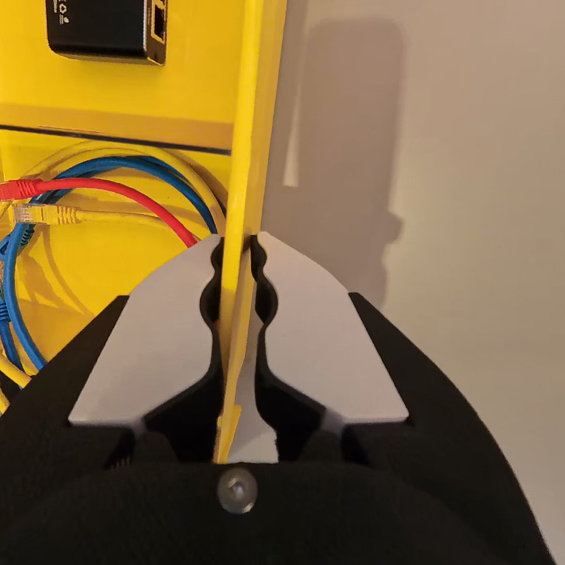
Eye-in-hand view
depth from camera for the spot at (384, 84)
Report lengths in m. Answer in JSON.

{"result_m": 0.161}

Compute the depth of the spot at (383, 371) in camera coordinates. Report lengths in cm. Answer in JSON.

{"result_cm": 7.8}

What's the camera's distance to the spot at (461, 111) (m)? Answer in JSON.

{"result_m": 0.162}

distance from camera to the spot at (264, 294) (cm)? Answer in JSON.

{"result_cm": 10.1}

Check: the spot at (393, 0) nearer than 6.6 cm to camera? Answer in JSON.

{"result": false}

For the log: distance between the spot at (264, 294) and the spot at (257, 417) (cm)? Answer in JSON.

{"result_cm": 17.3}

